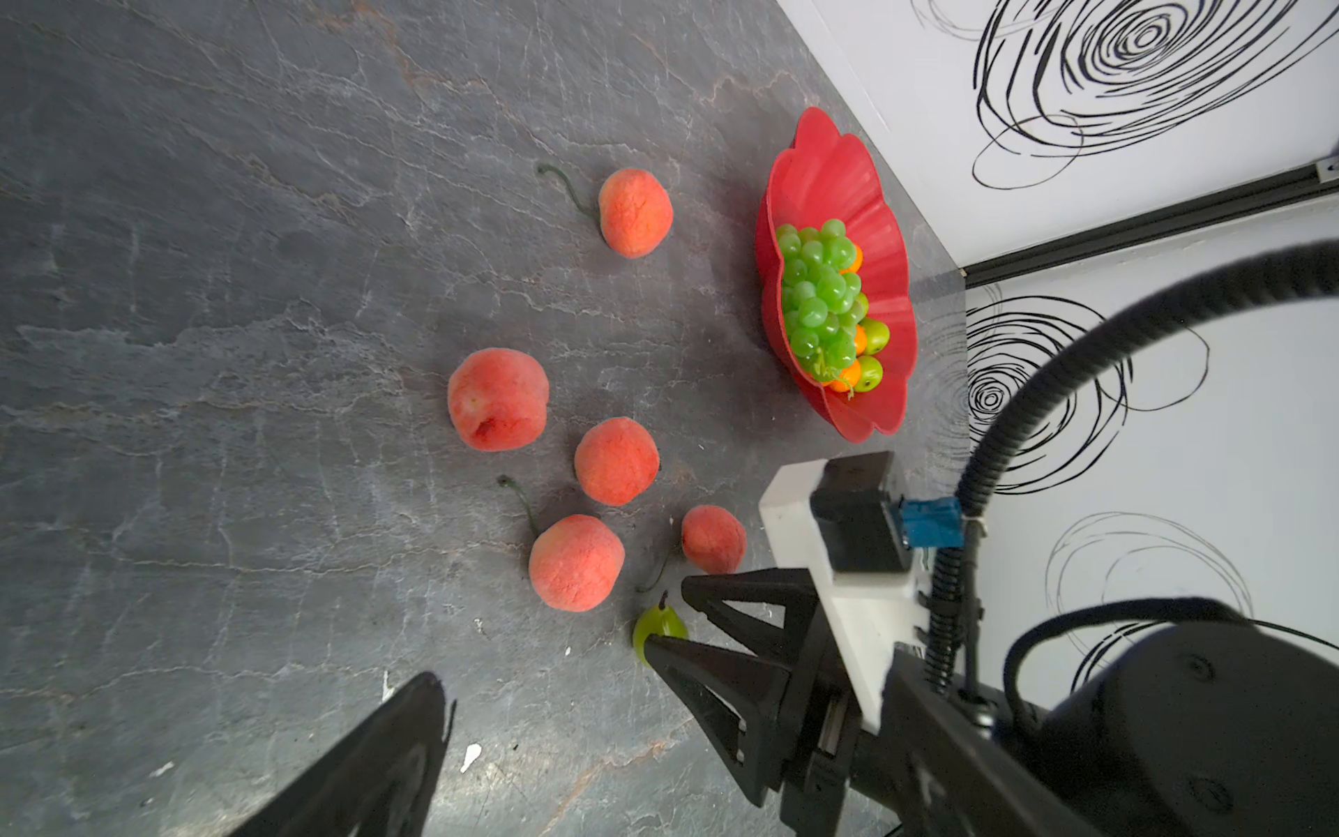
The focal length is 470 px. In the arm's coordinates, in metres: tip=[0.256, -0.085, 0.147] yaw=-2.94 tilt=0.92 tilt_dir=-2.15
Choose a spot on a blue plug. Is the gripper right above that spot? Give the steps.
Blue plug: pixel (932, 524)
Going straight down, the gripper lands at: (429, 592)
Gap right in the picture ≈ 0.101 m
Gap up in the picture ≈ 0.027 m
Picture right, in the arm's axes = (cos(yaw), sin(yaw)) = (cos(-2.94), sin(-2.94)) = (-0.980, -0.200)
Picture up, in the arm's axes = (-sin(yaw), cos(yaw)) = (0.200, -0.980)
Move = gap right · picture right + gap up · picture up = 0.101 · (-0.980, -0.200) + 0.027 · (0.200, -0.980) = (-0.094, -0.047) m
New position = tip + move = (0.256, -0.085) + (-0.094, -0.047) = (0.162, -0.132) m
Length of the move = √((-0.094)² + (-0.047)²) = 0.105 m
Lined up (within 0.02 m)? 0.105 ≥ 0.02, so no
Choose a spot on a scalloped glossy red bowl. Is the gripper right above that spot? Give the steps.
Scalloped glossy red bowl: pixel (834, 166)
Going straight down, the gripper lands at: (429, 592)
Gap right in the picture ≈ 0.302 m
Gap up in the picture ≈ 0.303 m
Picture right, in the arm's axes = (cos(yaw), sin(yaw)) = (cos(-2.94), sin(-2.94)) = (-0.980, -0.200)
Picture up, in the arm's axes = (-sin(yaw), cos(yaw)) = (0.200, -0.980)
Move = gap right · picture right + gap up · picture up = 0.302 · (-0.980, -0.200) + 0.303 · (0.200, -0.980) = (-0.235, -0.357) m
New position = tip + move = (0.256, -0.085) + (-0.235, -0.357) = (0.021, -0.442) m
Length of the move = √((-0.235)² + (-0.357)²) = 0.427 m
Lined up (within 0.02 m)? 0.427 ≥ 0.02, so no
